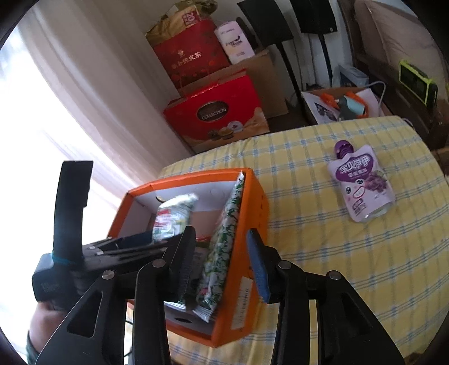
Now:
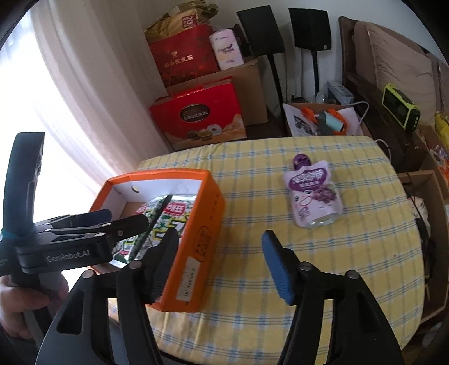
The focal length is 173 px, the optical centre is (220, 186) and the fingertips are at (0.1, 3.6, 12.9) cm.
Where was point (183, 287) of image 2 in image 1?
[238, 314]
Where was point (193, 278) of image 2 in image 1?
[247, 300]
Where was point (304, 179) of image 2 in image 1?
[352, 167]
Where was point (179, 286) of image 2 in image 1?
[233, 315]
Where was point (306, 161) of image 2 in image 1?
[349, 147]
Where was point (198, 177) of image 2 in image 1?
[238, 177]
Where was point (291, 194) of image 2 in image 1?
[340, 186]
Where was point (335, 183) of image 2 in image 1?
[382, 169]
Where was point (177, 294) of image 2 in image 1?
[232, 324]
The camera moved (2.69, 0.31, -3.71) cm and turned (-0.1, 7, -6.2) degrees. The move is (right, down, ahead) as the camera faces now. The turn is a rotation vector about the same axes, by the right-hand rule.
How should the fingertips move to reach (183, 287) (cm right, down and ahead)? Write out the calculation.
Same point in image 1: (238, 314)
Lens distortion: too large to triangulate
Depth ≈ 15.4 cm
Right of the camera ≈ -3.8 cm
Down from the camera ≈ 10.5 cm
From the fingertips = (right, down, depth) - fingertips = (-3.8, 10.5, 15.4) - (0.1, 3.6, 12.9) = (-3.9, 6.9, 2.5) cm
Would closing now pinch that exact spot? no
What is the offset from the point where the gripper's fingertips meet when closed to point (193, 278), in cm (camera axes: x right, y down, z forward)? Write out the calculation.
Same point in image 1: (247, 300)
Lens distortion: too large to triangulate
Depth ≈ 17.2 cm
Right of the camera ≈ -3.0 cm
Down from the camera ≈ 10.4 cm
From the fingertips = (right, down, depth) - fingertips = (-3.0, 10.4, 17.2) - (0.1, 3.6, 12.9) = (-3.1, 6.8, 4.3) cm
Would closing now pinch that exact spot? no
